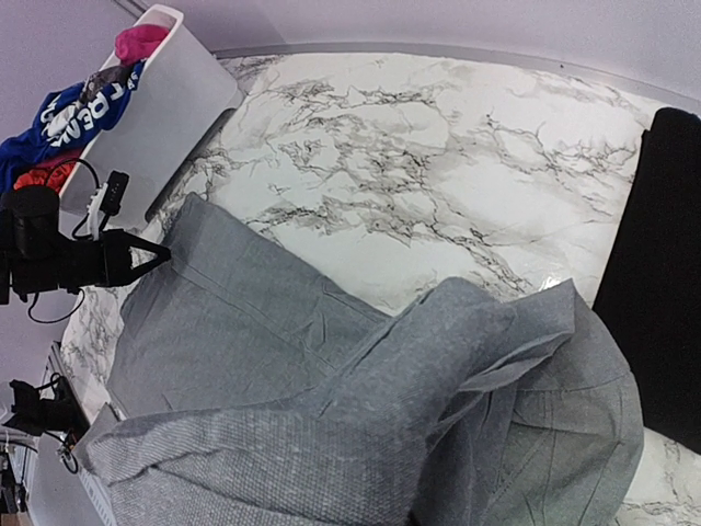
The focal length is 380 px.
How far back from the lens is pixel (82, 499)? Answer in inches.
Around 19.3 inches

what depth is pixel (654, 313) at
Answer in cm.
Around 20.6 centimeters

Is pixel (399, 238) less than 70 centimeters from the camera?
Yep

